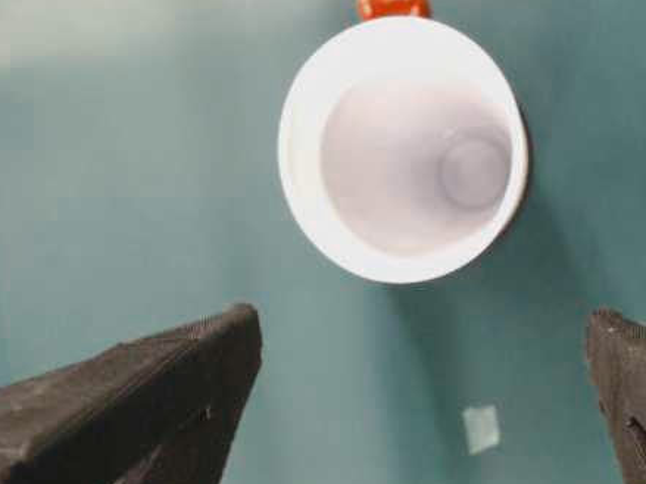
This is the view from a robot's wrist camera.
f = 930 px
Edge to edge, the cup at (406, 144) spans 7 centimeters.
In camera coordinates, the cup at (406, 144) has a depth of 32 centimeters.
